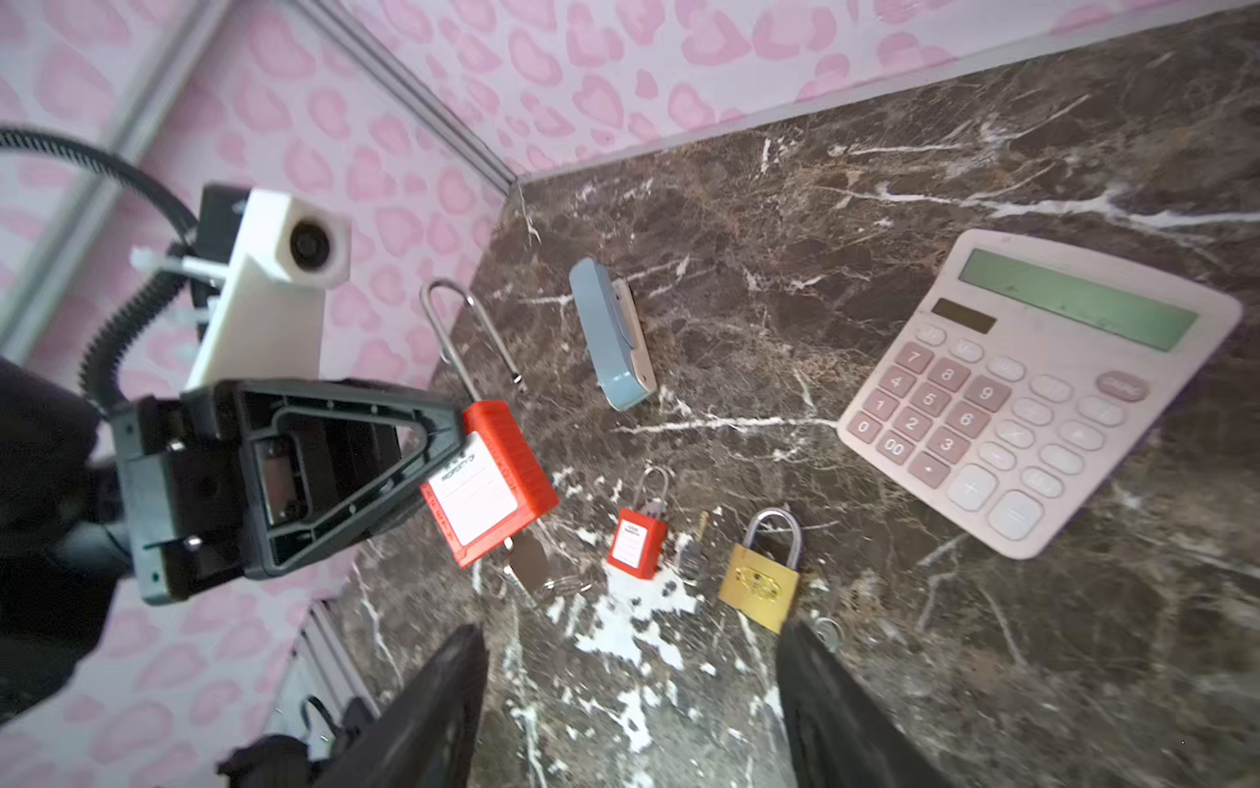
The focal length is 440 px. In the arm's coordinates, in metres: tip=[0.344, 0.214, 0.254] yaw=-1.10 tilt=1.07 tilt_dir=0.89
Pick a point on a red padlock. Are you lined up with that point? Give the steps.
Red padlock: at (640, 532)
Spot straight below the gripper: (859, 636)
Gap right in the picture ≈ -0.146 m
Gap up in the picture ≈ 0.072 m
Picture right, in the arm's axes = (cos(yaw), sin(yaw)) = (cos(-1.10), sin(-1.10)) = (0.454, -0.891)
Picture up, in the arm's axes = (-sin(yaw), cos(yaw)) = (0.891, 0.454)
Move = gap right * picture right + gap up * picture up = -0.146 * (0.454, -0.891) + 0.072 * (0.891, 0.454) = (-0.002, 0.163) m
Target = tip + move = (0.344, 0.214) + (-0.002, 0.163) = (0.342, 0.377) m
Distance to move = sqrt((-0.002)^2 + 0.163^2) = 0.163 m
Lined up (within 0.02 m)? 0.163 >= 0.02, so no
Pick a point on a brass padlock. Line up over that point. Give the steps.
Brass padlock: at (758, 586)
Spot straight below the gripper: (859, 636)
Gap right in the picture ≈ -0.054 m
Gap up in the picture ≈ 0.029 m
Picture right, in the arm's axes = (cos(yaw), sin(yaw)) = (cos(-1.10), sin(-1.10)) = (0.454, -0.891)
Picture up, in the arm's axes = (-sin(yaw), cos(yaw)) = (0.891, 0.454)
Move = gap right * picture right + gap up * picture up = -0.054 * (0.454, -0.891) + 0.029 * (0.891, 0.454) = (0.001, 0.061) m
Target = tip + move = (0.344, 0.214) + (0.001, 0.061) = (0.345, 0.275) m
Distance to move = sqrt(0.001^2 + 0.061^2) = 0.061 m
Already lined up (within 0.02 m)? 0.061 >= 0.02, so no
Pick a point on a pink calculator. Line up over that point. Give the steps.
Pink calculator: at (1052, 343)
Spot straight below the gripper: (859, 636)
Gap right in the picture ≈ 0.132 m
Gap up in the picture ≈ 0.132 m
Picture right, in the arm's axes = (cos(yaw), sin(yaw)) = (cos(-1.10), sin(-1.10)) = (0.454, -0.891)
Picture up, in the arm's axes = (-sin(yaw), cos(yaw)) = (0.891, 0.454)
Move = gap right * picture right + gap up * picture up = 0.132 * (0.454, -0.891) + 0.132 * (0.891, 0.454) = (0.178, -0.058) m
Target = tip + move = (0.344, 0.214) + (0.178, -0.058) = (0.522, 0.156) m
Distance to move = sqrt(0.178^2 + (-0.058)^2) = 0.187 m
Already lined up (within 0.02 m)? 0.187 >= 0.02, so no
